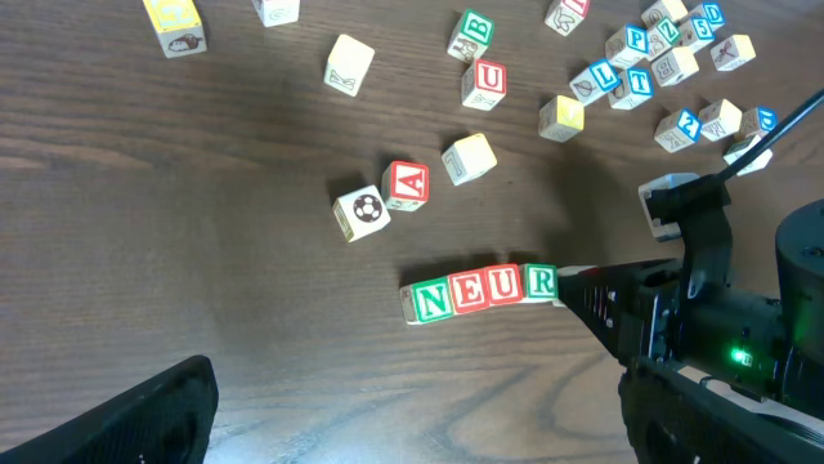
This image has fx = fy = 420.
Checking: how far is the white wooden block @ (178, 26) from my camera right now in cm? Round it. The white wooden block @ (178, 26) sits about 29cm away.
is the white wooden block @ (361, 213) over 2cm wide yes
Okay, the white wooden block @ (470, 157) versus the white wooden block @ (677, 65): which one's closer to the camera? Looks like the white wooden block @ (470, 157).
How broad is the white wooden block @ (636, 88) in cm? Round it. It measures about 4cm.
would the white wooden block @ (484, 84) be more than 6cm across no
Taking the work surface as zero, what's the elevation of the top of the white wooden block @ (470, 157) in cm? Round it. It reaches 3cm.
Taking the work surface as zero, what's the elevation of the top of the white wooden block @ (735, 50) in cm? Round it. Its top is 3cm up.
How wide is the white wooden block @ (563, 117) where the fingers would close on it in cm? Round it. The white wooden block @ (563, 117): about 4cm.
